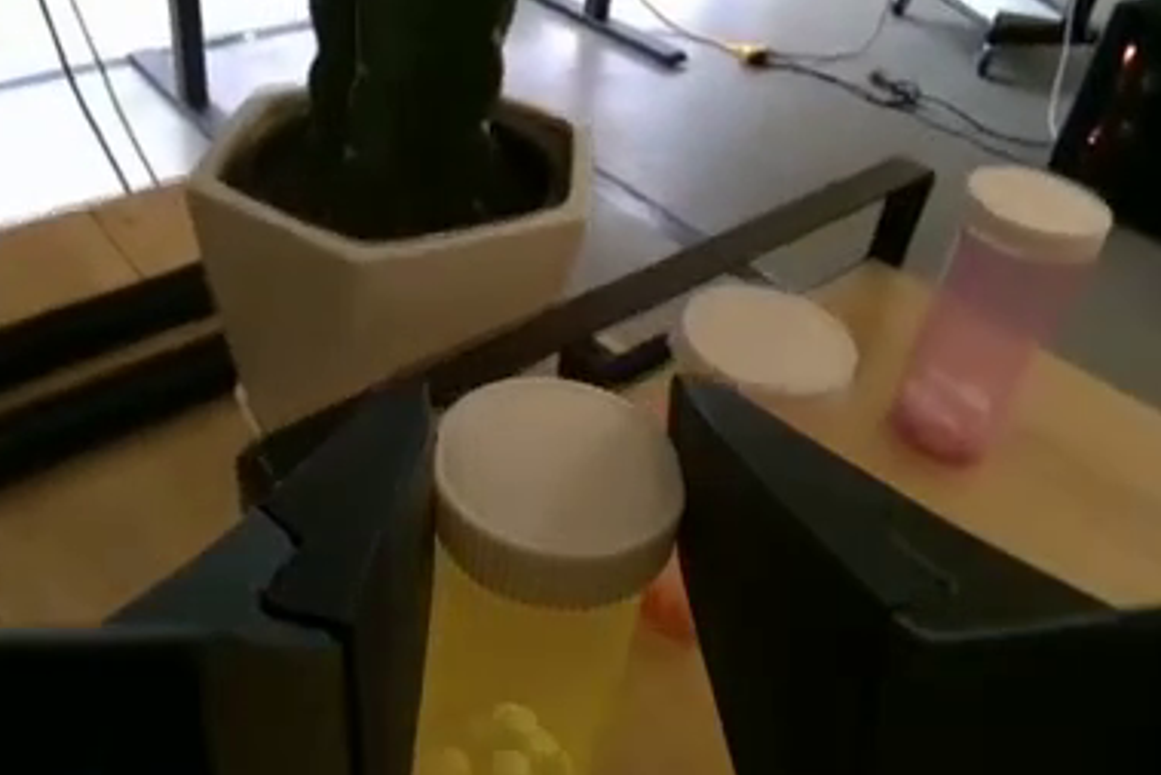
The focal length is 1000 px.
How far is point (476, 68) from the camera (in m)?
0.310
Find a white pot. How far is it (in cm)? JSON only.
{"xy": [344, 307], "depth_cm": 29.5}
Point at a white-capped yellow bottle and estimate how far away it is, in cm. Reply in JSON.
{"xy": [555, 457], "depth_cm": 9.6}
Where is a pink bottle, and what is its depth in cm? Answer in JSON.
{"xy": [1039, 219], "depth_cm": 18.8}
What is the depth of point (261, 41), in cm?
291.9
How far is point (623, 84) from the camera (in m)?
2.840
